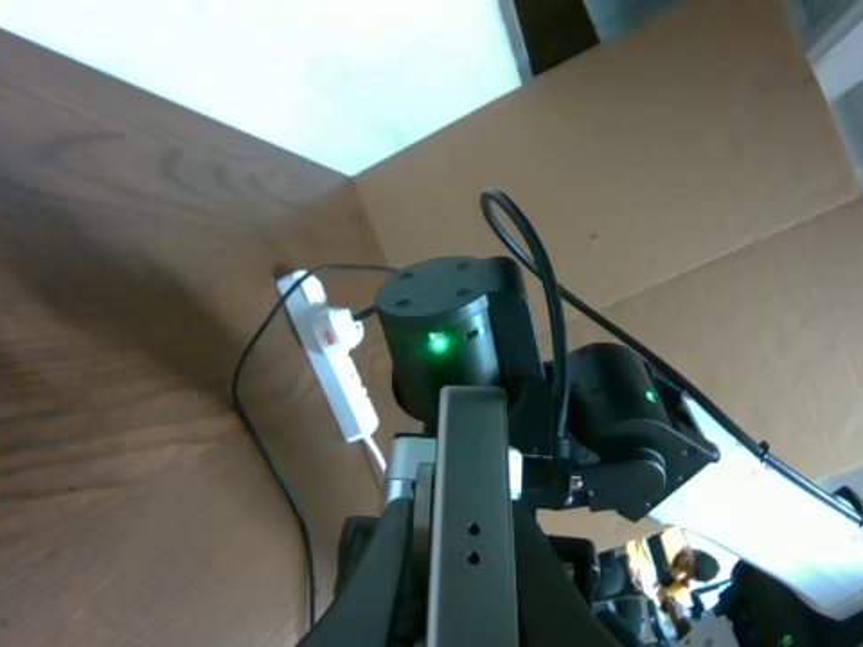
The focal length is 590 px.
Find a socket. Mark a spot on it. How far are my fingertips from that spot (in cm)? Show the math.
Where the fingertips would meet: at (469, 531), depth ≈ 9.5 cm
Socket: at (337, 351), depth ≈ 68.1 cm
Forward = object depth − fingertip depth = 68.1 − 9.5 = 58.6 cm
Right of the fingertips ≈ -16.0 cm
Down from the fingertips ≈ -0.2 cm
Distance = √(forward² + right² + down²) = √(58.6² + (-16.0)² + (-0.2)²) = 60.7 cm
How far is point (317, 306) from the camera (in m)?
0.684
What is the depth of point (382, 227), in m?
1.099
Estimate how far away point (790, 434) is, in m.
0.958
